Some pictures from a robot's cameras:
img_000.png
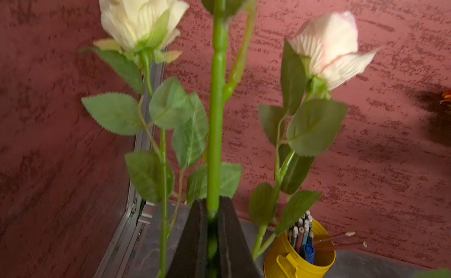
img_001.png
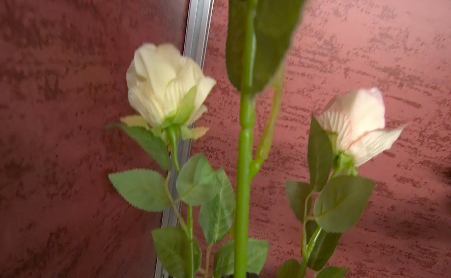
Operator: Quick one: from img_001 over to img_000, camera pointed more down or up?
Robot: down
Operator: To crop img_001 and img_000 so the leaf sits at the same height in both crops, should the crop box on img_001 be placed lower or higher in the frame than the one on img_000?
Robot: lower
